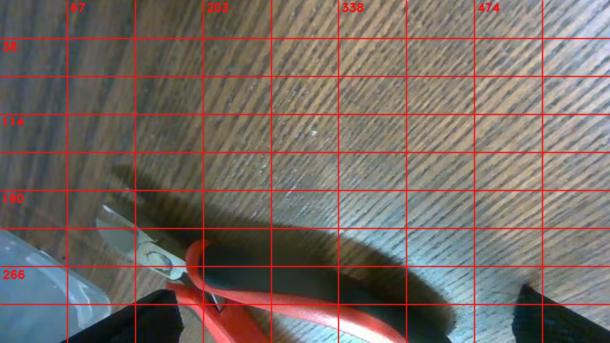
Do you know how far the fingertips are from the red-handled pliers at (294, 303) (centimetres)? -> Estimated at 1.3 cm.
